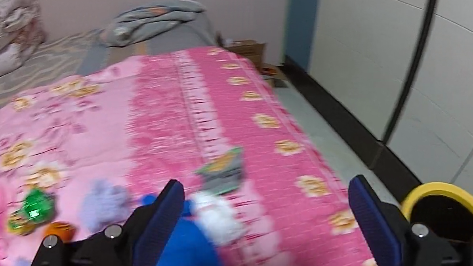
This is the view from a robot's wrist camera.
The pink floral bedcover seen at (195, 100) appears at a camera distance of 513 mm.
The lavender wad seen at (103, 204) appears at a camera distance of 236 mm.
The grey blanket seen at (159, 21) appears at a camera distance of 1054 mm.
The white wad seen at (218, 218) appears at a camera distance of 257 mm.
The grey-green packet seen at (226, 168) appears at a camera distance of 307 mm.
